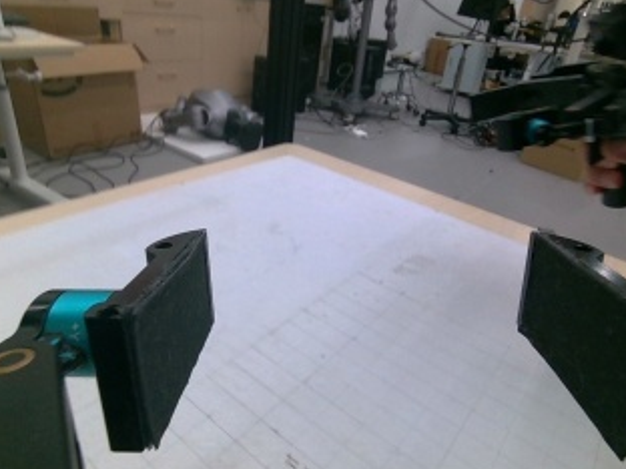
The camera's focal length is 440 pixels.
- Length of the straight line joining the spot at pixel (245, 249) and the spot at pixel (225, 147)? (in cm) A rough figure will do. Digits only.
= 221
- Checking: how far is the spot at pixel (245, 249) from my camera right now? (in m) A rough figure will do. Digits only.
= 0.43
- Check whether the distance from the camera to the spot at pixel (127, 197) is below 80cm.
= yes
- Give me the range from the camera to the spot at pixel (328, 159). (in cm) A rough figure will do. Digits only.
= 72
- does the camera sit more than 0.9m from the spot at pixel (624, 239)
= yes
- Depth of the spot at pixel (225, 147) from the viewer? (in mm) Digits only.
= 2525
